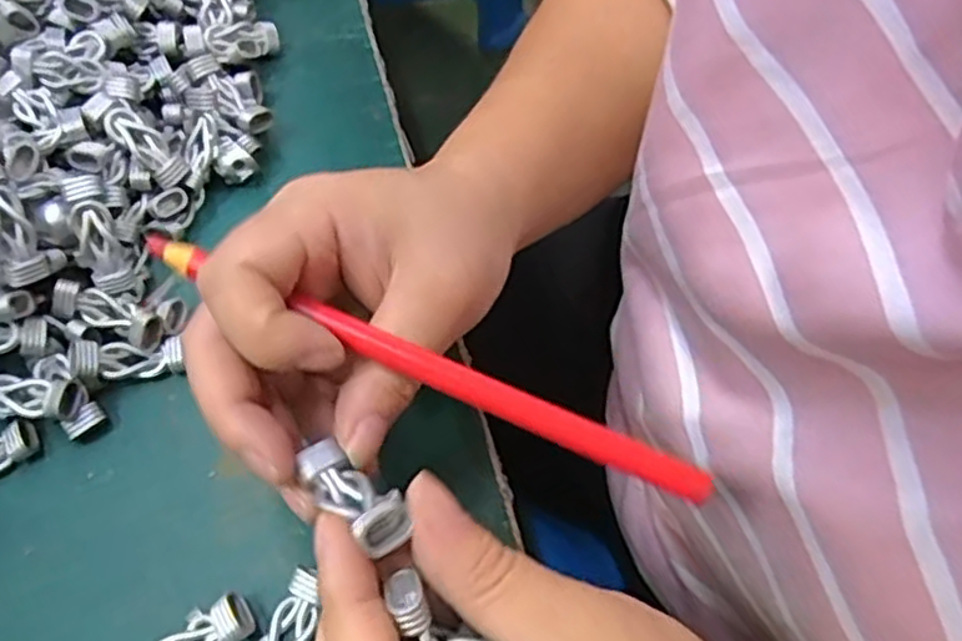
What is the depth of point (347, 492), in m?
0.199
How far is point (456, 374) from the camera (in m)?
0.214
